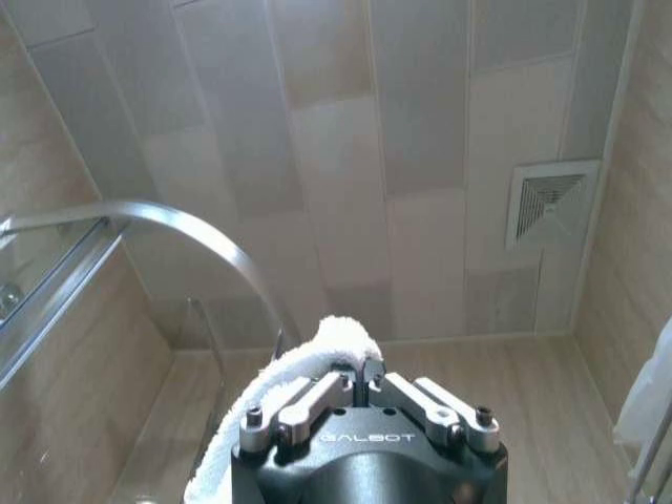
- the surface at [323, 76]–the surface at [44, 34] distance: 92.9 centimeters.
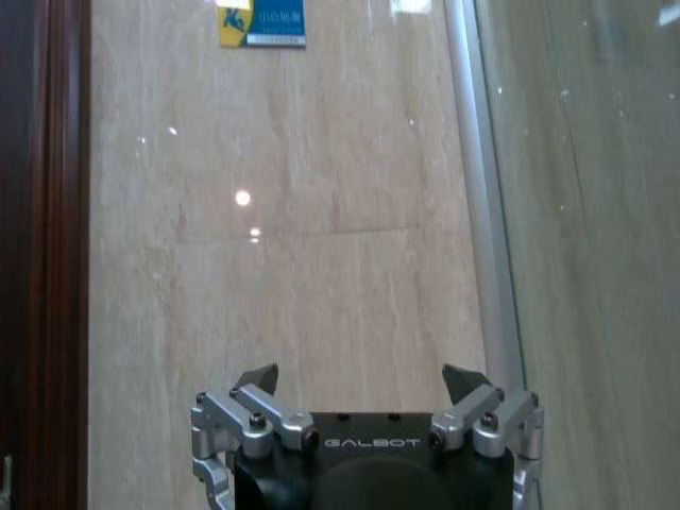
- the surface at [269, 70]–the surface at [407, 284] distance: 28.2 centimeters.
